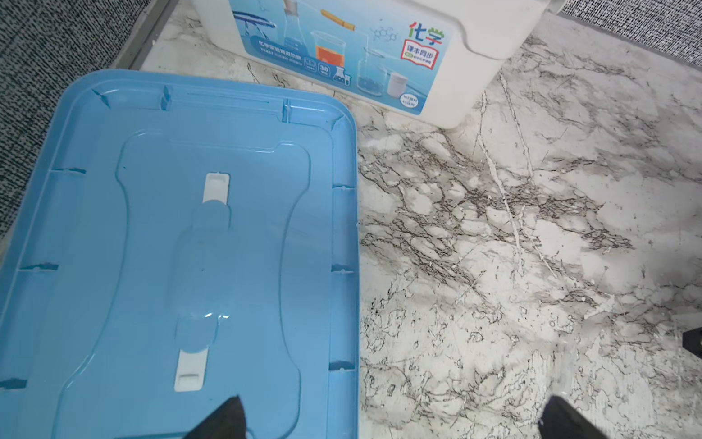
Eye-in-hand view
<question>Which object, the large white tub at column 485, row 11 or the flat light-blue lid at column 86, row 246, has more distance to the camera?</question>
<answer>the flat light-blue lid</answer>
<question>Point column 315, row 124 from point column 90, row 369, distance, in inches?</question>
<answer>10.0 inches</answer>
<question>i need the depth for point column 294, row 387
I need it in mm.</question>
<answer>234 millimetres</answer>
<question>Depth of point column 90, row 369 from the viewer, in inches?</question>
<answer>9.2 inches</answer>
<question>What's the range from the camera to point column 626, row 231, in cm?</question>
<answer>31.0 centimetres</answer>
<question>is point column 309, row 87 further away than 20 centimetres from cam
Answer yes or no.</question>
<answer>yes</answer>
